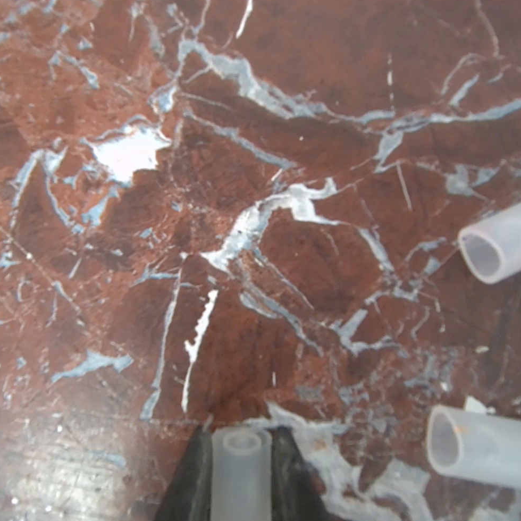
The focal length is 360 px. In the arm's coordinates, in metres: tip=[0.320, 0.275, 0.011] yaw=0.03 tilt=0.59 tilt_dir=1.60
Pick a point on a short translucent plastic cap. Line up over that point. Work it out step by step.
Short translucent plastic cap: at (241, 490)
Going straight down, the gripper lands at: (240, 441)
Error right in the image: about 0.001 m
Error up in the image: about -0.010 m
Image right, in the arm's axes = (cos(yaw), sin(yaw)) = (cos(0.03), sin(0.03)) = (1.000, 0.030)
Image up, in the arm's axes = (-sin(yaw), cos(yaw)) = (-0.030, 1.000)
Move = error right * image right + error up * image up = 0.001 * (1.000, 0.030) + (-0.010) * (-0.030, 1.000) = (0.001, -0.010) m
Target = tip + move = (0.320, 0.275) + (0.001, -0.010) = (0.321, 0.265) m
Distance to move = sqrt(0.001^2 + (-0.010)^2) = 0.010 m
Lined up before moving (within 0.02 m)? 0.010 < 0.02, so yes
